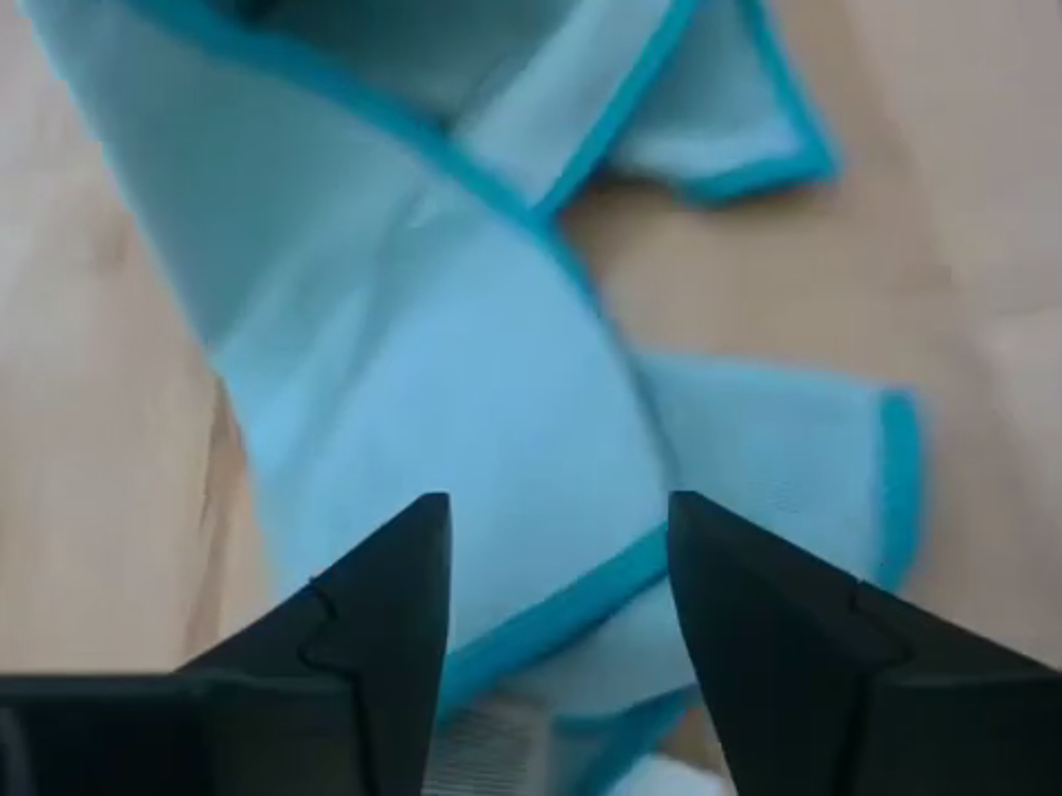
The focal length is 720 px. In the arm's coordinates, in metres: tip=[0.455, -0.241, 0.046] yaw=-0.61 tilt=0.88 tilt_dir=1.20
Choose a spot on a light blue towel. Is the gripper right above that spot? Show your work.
Light blue towel: at (346, 164)
Spot straight below the gripper: (594, 578)
Error right in the picture ≈ -0.058 m
Error up in the picture ≈ 0.113 m
Picture right, in the arm's axes = (cos(yaw), sin(yaw)) = (cos(-0.61), sin(-0.61)) = (0.820, -0.573)
Picture up, in the arm's axes = (-sin(yaw), cos(yaw)) = (0.573, 0.820)
Move = error right × picture right + error up × picture up = -0.058 × (0.820, -0.573) + 0.113 × (0.573, 0.820) = (0.017, 0.126) m
New position = tip + move = (0.455, -0.241) + (0.017, 0.126) = (0.472, -0.115) m
Distance to move = √(0.017² + 0.126²) = 0.127 m
Lined up (within 0.02 m)? 0.127 ≥ 0.02, so no
